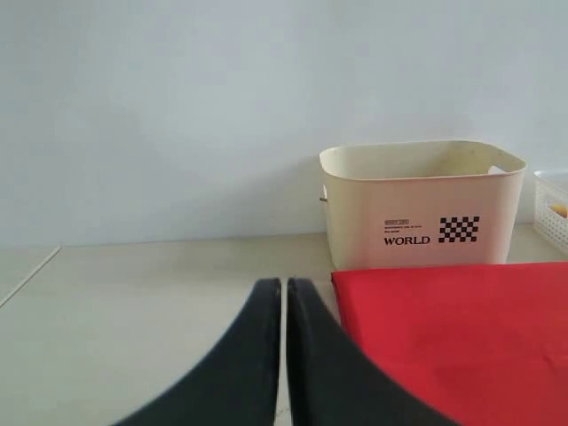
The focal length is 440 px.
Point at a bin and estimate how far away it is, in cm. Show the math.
Pixel: (409, 204)
Opposite edges: (325, 208), (518, 200)
Size in the image = √((518 - 325)² + (208 - 200)²) = 193 px
True size ≈ 23.8 cm
Depth = focal length · true size / size in the image = 440 · 23.8 / 193 = 54.3 cm
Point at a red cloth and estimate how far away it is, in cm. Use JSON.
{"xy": [472, 337], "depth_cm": 43.2}
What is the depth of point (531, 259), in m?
0.616
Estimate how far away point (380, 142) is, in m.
0.670
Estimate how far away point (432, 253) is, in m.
0.555
